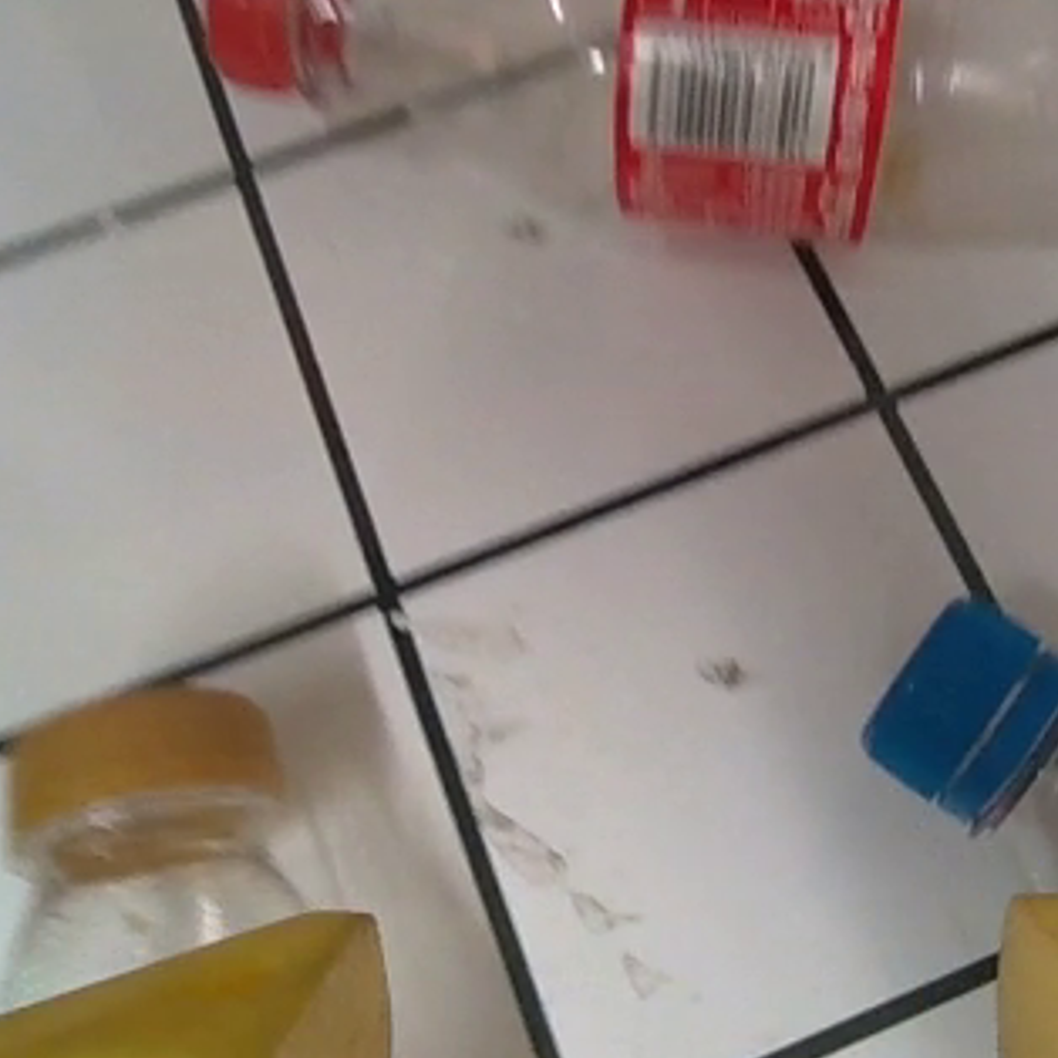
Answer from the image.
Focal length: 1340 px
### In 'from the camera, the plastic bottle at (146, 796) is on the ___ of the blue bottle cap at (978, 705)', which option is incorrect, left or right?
Right

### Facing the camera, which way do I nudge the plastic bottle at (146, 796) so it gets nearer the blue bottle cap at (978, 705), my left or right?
Left

